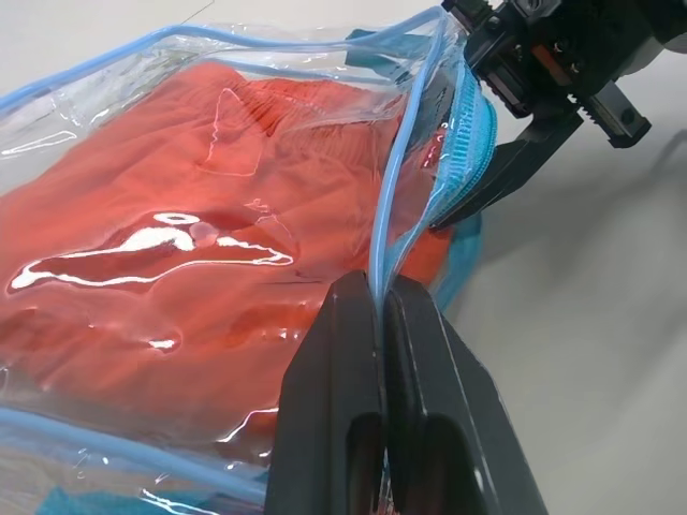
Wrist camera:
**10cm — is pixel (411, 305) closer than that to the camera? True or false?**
True

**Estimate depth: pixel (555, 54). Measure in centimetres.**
15.9cm

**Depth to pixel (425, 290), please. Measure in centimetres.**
8.0cm

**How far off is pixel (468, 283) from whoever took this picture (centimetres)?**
17.8cm

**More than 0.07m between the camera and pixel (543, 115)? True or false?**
True

